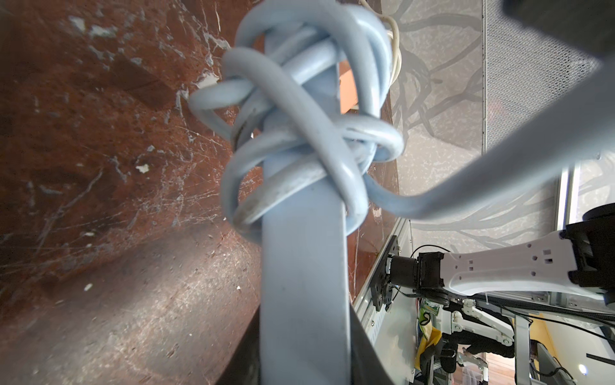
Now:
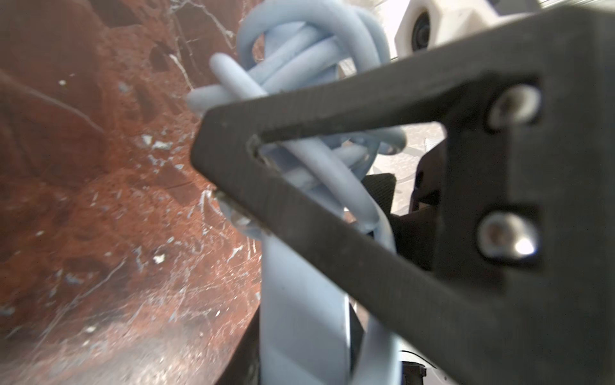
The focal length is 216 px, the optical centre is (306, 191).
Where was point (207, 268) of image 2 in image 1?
[203, 176]
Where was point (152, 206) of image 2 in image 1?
[116, 111]
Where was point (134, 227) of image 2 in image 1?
[101, 136]
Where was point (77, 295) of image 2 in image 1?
[61, 205]
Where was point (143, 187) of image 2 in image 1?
[96, 88]
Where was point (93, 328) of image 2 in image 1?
[92, 233]
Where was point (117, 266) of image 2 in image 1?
[95, 176]
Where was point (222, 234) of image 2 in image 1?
[213, 141]
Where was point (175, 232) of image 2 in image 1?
[154, 140]
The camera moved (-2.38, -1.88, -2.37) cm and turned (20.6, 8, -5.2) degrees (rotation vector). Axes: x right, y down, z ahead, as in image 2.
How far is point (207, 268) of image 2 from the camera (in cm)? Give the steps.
Match in image 1: (203, 176)
Lens distortion: small
With the camera's turn undone = (203, 176) rotated by (-20.6, -8, 5.2) degrees = (157, 245)
Shift in x = 157 - 207 = -50 px
Pixels from centre = 157 - 306 = -149 px
Depth = (focal length × move right - pixels from centre × move ahead) / shift = (216 × (-2.38) - (-149) × (-2.37)) / (-50) = (-514.08 - 353.13) / (-50) = -867.21 / (-50) = 17.3 cm
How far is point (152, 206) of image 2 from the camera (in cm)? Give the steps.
Match in image 1: (116, 111)
Lens distortion: small
With the camera's turn undone = (116, 111) rotated by (-20.6, -8, 5.2) degrees = (80, 168)
Shift in x = 80 - 152 = -72 px
Pixels from centre = 80 - 306 = -226 px
Depth = (focal length × move right - pixels from centre × move ahead) / shift = (216 × (-2.38) - (-226) × (-2.37)) / (-72) = (-514.08 - 535.62) / (-72) = -1049.7 / (-72) = 14.6 cm
